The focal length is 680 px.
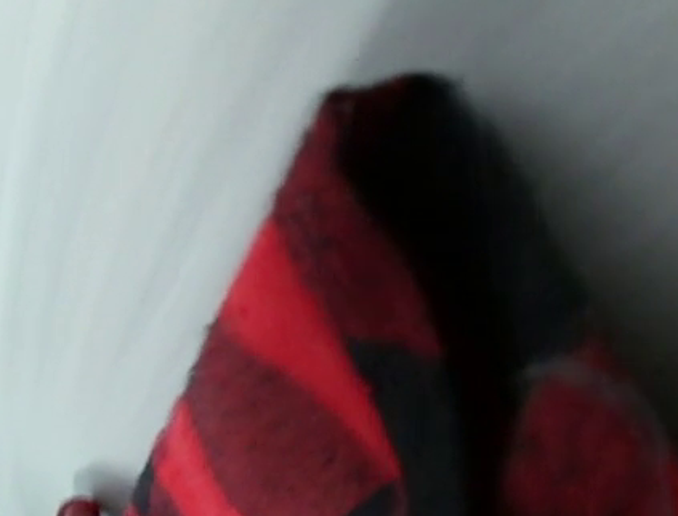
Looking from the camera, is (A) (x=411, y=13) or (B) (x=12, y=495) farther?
(B) (x=12, y=495)

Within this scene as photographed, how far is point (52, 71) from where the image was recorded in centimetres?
16.4

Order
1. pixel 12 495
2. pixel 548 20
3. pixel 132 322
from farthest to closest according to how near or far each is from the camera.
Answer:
pixel 12 495 → pixel 132 322 → pixel 548 20

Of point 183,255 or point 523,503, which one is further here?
point 183,255

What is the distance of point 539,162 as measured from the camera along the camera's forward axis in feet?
0.232

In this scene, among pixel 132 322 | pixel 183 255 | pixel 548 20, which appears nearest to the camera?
pixel 548 20

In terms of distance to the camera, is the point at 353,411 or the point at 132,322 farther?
the point at 132,322

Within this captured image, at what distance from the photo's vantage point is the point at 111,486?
227mm

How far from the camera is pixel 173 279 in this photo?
0.459 feet

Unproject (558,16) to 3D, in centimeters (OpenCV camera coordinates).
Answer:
(2.2, -2.6, 6.4)

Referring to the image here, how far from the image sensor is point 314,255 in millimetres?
82

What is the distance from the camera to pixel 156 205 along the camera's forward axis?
13.7 cm

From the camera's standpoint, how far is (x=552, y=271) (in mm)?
70

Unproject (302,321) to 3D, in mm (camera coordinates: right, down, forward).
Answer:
(-5, 8, 86)

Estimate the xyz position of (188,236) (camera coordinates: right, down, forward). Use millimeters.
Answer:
(-29, -5, 130)

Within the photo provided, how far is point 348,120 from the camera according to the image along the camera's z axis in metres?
0.076

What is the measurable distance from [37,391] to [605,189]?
265 mm

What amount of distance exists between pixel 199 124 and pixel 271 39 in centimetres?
2.6

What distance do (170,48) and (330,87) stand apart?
43 mm

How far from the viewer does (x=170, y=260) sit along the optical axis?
0.138 m

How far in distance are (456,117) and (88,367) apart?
0.163 metres
